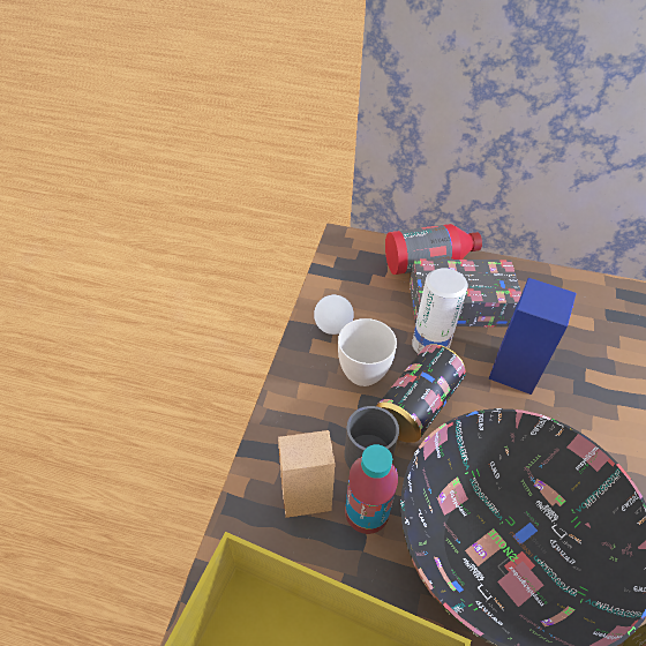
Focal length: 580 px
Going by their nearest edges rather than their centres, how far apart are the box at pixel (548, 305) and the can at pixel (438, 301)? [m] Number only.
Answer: 0.06
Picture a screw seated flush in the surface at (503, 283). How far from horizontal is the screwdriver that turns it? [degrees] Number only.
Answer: 90
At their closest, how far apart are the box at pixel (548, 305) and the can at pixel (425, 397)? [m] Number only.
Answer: 0.04
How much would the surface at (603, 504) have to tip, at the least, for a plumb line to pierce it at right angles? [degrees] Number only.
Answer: 57
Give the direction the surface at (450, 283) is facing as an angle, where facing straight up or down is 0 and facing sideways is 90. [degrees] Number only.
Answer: 0
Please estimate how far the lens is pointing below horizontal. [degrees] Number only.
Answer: 50
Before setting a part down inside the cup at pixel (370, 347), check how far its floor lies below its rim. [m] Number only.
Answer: 0.07
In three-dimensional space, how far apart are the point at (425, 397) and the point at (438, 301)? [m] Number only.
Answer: 0.12
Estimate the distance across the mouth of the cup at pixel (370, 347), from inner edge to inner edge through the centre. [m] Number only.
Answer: 0.07
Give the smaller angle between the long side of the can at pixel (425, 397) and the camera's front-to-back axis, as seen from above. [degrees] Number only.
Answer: 36
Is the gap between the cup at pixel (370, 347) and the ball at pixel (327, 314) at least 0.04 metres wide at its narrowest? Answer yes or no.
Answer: No
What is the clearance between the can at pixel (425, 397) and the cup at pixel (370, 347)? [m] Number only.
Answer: 0.02
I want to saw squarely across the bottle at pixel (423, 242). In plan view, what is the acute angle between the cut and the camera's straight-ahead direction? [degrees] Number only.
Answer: 13
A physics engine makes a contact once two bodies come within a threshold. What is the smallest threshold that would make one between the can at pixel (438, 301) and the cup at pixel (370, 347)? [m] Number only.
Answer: 0.04
